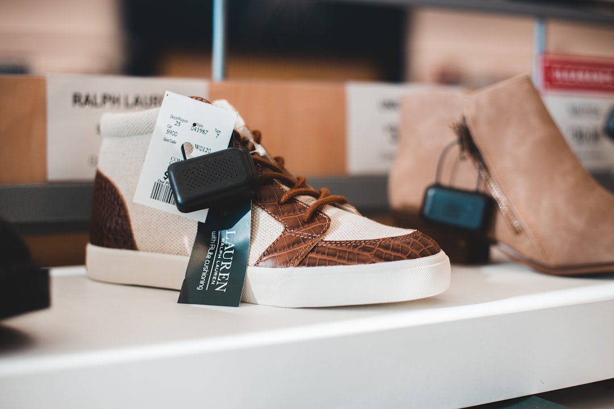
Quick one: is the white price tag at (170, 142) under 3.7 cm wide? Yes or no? No
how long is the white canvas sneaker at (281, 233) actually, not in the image close to 26.2 cm
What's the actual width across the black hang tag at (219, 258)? I'd estimate 4.1 cm.
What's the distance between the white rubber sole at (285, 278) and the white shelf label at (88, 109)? Best guess: 30.7 cm.
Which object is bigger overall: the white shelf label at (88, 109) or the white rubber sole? The white rubber sole is bigger.
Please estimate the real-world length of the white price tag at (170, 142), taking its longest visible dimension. About 8.6 cm.
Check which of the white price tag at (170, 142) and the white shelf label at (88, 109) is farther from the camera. The more distant is the white shelf label.
